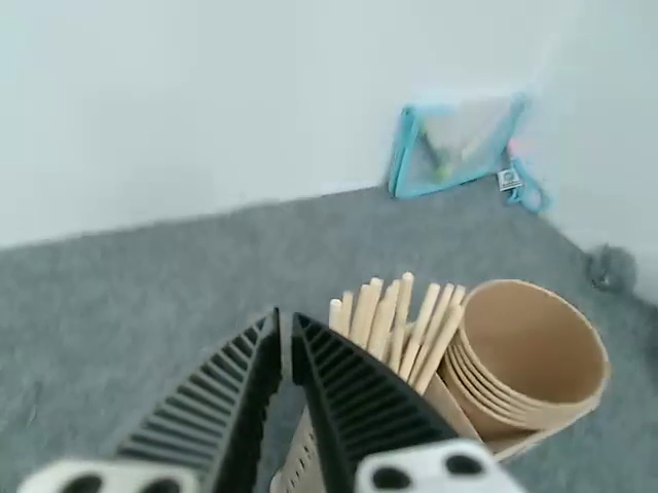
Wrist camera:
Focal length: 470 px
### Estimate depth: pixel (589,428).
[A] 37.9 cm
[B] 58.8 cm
A

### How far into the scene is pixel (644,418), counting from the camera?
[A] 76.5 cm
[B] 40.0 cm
B

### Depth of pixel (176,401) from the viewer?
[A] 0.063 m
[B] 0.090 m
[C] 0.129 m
B

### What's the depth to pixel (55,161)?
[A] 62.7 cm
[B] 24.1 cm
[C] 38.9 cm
C

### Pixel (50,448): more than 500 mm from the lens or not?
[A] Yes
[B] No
B

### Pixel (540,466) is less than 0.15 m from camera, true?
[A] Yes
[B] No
B

